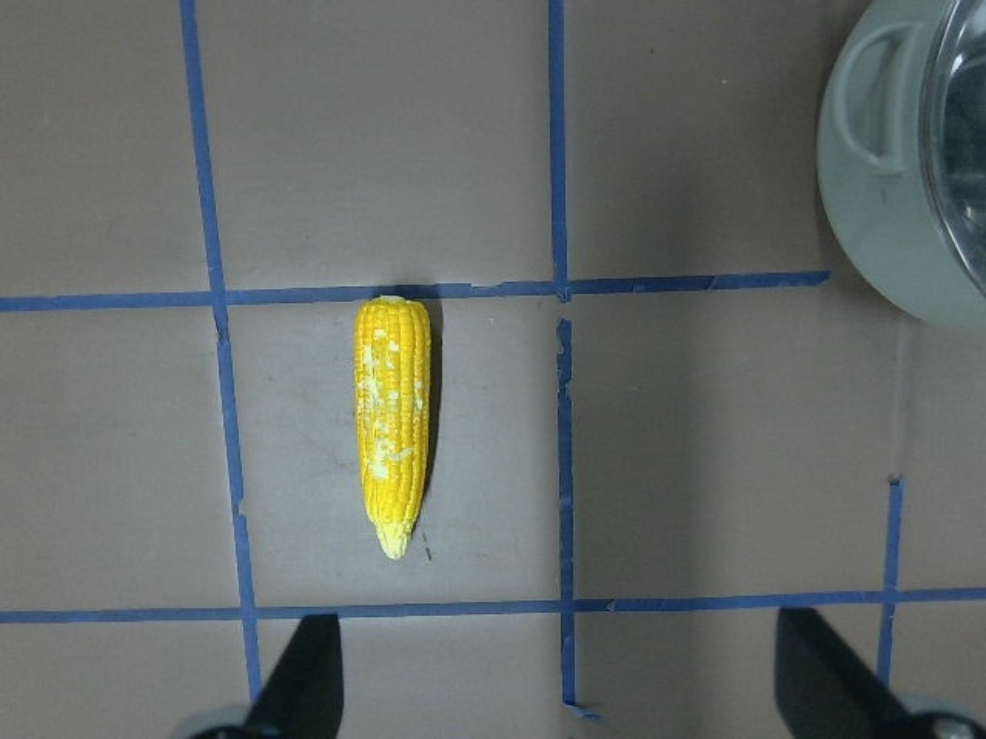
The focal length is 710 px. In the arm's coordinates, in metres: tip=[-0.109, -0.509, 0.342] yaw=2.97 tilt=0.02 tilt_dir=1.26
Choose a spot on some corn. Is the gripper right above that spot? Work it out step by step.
Corn: at (392, 373)
Spot straight below the gripper: (519, 388)
Error right in the picture ≈ -0.082 m
Error up in the picture ≈ 0.019 m
Picture right, in the arm's axes = (cos(yaw), sin(yaw)) = (cos(2.97), sin(2.97)) = (-0.985, 0.171)
Picture up, in the arm's axes = (-sin(yaw), cos(yaw)) = (-0.171, -0.985)
Move = error right × picture right + error up × picture up = -0.082 × (-0.985, 0.171) + 0.019 × (-0.171, -0.985) = (0.078, -0.033) m
Goal = tip + move = (-0.109, -0.509) + (0.078, -0.033) = (-0.031, -0.542) m
Distance to move = √(0.078² + (-0.033)²) = 0.085 m
Lined up (within 0.02 m)? 0.085 ≥ 0.02, so no
